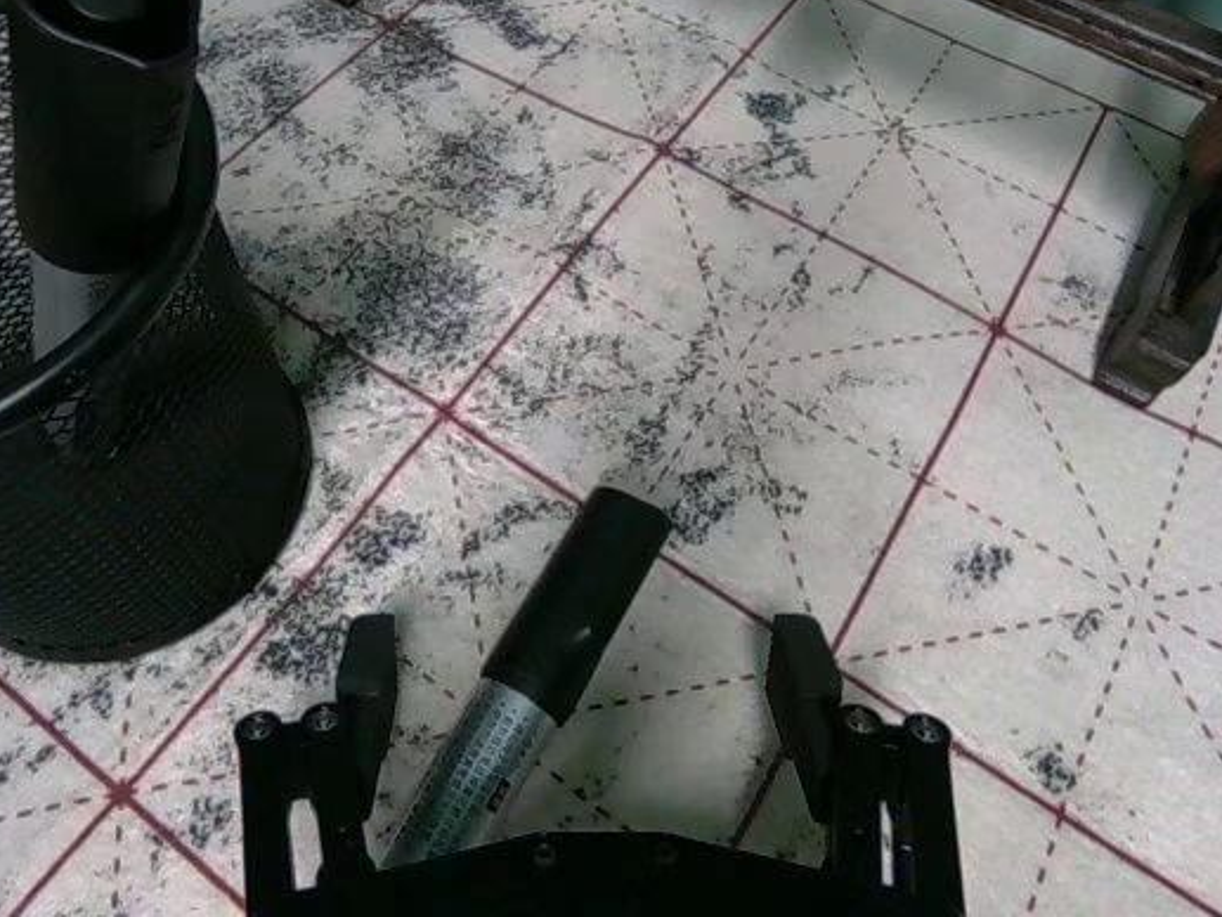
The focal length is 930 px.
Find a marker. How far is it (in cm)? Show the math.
Pixel: (542, 662)
Opposite edges: (486, 667), (571, 713)
Span in pixels = √((571 − 486)² + (713 − 667)²) = 97 px
Real span ≈ 1.8 cm
Distance from the camera = focal length × real span ÷ span in pixels = 930 × 1.8 ÷ 97 = 17.3 cm
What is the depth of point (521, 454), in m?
0.214
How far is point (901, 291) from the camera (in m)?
0.240
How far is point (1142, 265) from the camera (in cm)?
24.7
